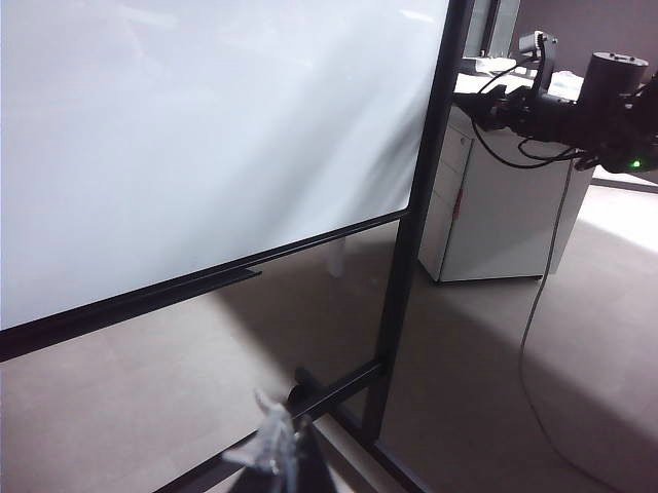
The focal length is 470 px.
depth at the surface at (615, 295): 1.96 meters
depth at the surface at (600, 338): 1.69 meters
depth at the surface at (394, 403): 1.33 meters
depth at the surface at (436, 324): 1.68 meters
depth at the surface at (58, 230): 0.40 meters
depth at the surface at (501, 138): 1.62 meters
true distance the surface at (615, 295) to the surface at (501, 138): 0.89 meters
